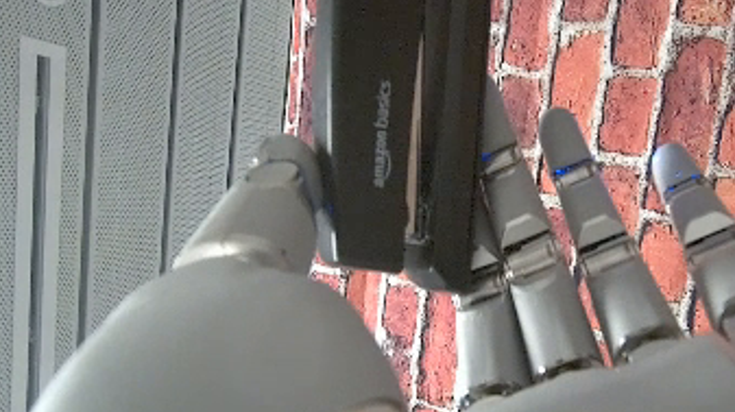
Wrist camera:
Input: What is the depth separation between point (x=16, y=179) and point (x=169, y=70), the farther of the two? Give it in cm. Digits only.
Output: 22.8
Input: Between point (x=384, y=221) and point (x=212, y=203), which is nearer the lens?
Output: point (x=384, y=221)
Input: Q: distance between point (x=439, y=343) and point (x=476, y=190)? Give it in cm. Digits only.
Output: 57.3
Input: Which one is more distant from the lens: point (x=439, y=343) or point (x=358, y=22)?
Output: point (x=439, y=343)
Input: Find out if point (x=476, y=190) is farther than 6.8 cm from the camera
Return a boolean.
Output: true
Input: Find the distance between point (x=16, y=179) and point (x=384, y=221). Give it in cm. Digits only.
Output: 130.6
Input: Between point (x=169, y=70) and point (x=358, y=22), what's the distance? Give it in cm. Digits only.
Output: 144.0
